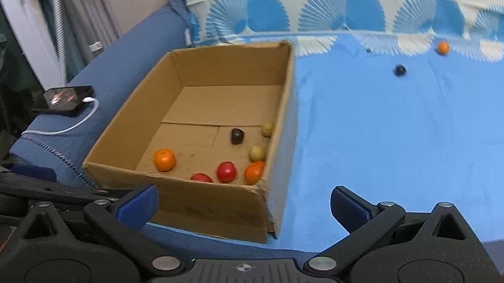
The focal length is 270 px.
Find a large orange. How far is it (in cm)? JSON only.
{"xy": [163, 158], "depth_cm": 42.5}
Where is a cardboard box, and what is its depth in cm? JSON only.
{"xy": [199, 93], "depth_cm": 59.7}
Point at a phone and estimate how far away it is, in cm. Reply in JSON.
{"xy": [57, 101], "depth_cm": 42.8}
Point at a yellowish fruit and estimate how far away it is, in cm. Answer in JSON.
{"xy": [256, 153], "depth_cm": 40.5}
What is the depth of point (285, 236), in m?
0.343
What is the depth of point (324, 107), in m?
0.523
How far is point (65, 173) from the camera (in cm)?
35.6
